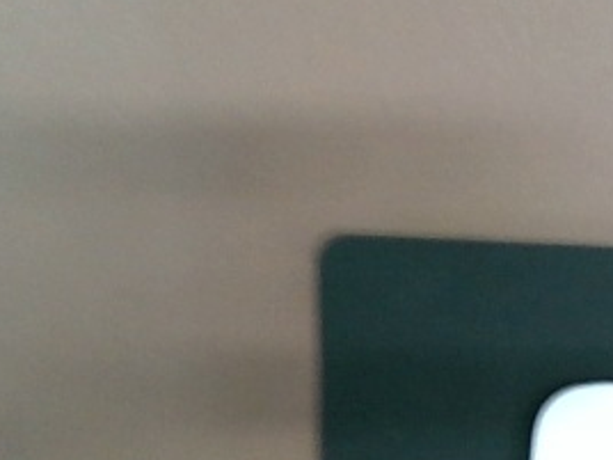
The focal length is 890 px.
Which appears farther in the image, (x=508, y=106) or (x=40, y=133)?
(x=40, y=133)

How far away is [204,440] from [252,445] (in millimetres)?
20

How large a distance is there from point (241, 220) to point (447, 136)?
0.08 m

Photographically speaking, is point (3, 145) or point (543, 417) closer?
point (543, 417)

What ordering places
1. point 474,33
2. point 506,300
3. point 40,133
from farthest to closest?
point 40,133 > point 506,300 > point 474,33

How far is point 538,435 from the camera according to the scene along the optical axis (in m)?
0.33

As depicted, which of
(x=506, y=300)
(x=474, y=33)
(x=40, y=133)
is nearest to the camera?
(x=474, y=33)

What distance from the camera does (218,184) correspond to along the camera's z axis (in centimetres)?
34.5

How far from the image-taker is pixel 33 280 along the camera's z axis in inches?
14.55

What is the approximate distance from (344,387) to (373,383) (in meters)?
0.01

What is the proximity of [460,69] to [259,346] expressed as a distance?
5.22 inches

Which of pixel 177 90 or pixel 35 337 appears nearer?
pixel 177 90

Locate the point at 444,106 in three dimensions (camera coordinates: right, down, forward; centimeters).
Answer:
(5.0, -4.5, 32.0)

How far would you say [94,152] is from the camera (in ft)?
1.16

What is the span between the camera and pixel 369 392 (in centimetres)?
35.2

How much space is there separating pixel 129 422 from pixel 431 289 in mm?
136

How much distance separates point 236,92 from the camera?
336mm

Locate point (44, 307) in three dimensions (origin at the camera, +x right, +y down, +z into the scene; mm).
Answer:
(-100, 31, 372)

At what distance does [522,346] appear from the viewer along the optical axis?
0.34 metres

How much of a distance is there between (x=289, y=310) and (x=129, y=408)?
8.0cm

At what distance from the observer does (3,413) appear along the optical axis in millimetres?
386

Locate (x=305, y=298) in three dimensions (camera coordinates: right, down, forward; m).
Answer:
(0.000, 0.027, 0.348)

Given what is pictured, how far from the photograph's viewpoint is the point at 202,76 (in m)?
0.34
